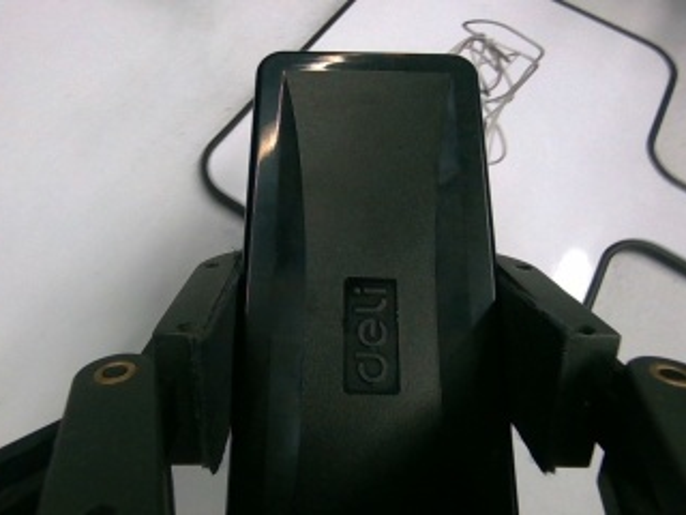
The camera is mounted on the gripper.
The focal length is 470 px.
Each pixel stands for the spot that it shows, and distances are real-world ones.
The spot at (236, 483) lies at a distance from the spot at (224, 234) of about 4.7 inches.
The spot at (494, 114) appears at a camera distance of 8.5 inches.
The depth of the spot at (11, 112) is 7.5 inches.
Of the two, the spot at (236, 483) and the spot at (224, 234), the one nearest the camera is the spot at (236, 483).
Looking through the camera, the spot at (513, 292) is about 3.1 inches away.
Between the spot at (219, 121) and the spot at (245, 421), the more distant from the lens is the spot at (219, 121).
